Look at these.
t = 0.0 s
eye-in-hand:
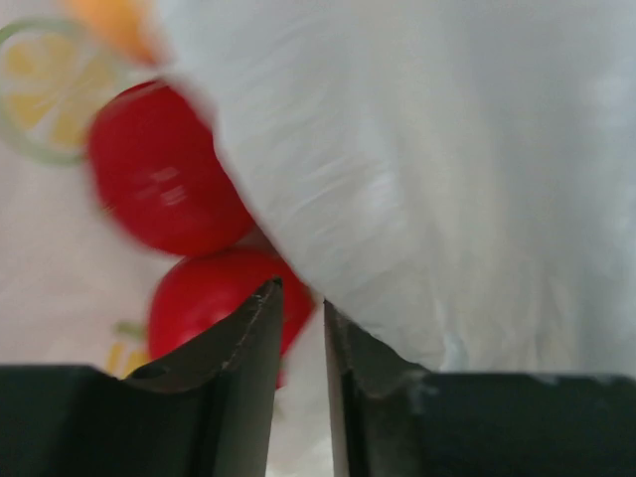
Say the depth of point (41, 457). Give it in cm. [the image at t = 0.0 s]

3.0cm

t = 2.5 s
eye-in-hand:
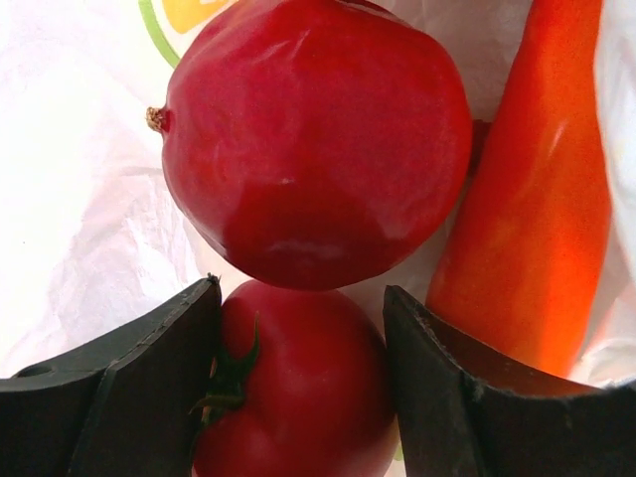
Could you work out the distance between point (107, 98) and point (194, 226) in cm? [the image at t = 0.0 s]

9.6cm

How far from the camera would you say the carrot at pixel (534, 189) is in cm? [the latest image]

10.9cm

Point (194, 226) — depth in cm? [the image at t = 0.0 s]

16.8cm

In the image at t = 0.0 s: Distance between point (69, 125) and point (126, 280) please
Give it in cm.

8.7cm

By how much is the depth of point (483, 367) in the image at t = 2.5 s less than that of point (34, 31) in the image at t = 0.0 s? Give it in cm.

12.4cm

